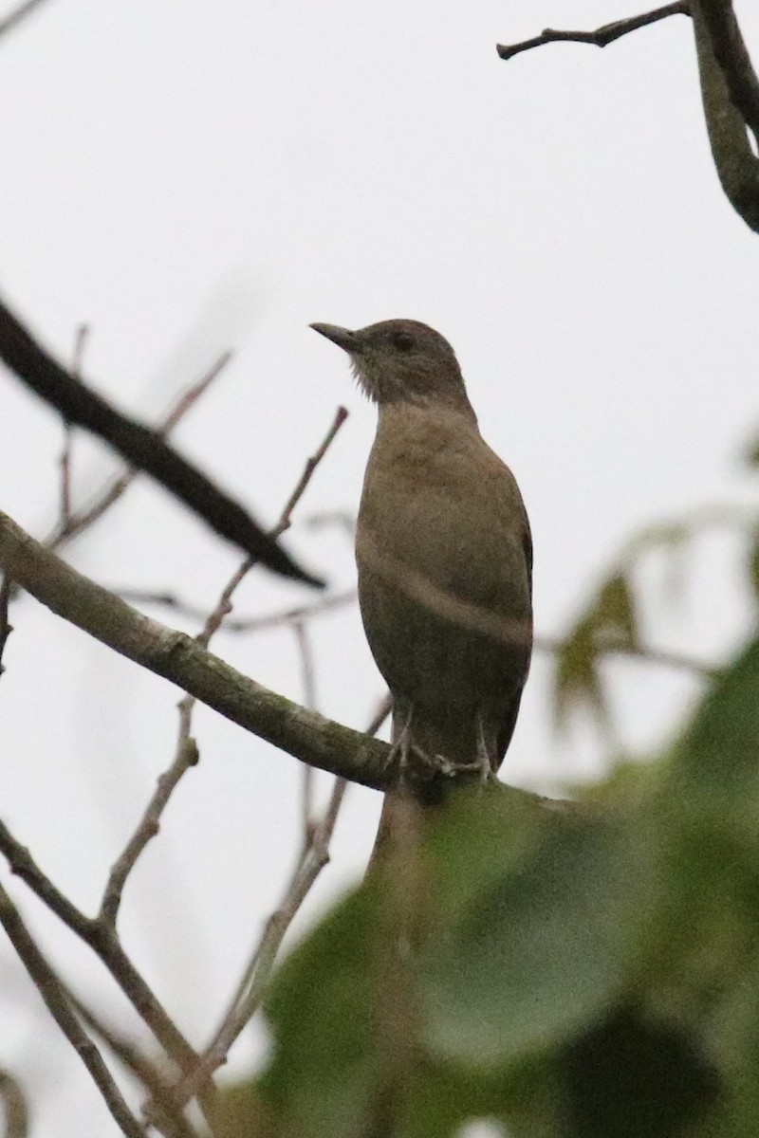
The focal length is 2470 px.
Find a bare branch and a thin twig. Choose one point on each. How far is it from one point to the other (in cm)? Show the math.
Bare branch: pixel (187, 707), depth ≈ 113.0 cm
Thin twig: pixel (275, 932), depth ≈ 102.9 cm
Gap in the image plane ≈ 9.9 cm
Depth gap = 113.0 - 102.9 = 10.1 cm
Distance = √(gap in the image plane² + depth gap²) = √(9.9² + 10.1²) = 14.1 cm
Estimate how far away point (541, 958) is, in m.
0.550
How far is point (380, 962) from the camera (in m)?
0.546
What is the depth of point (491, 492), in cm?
155.0
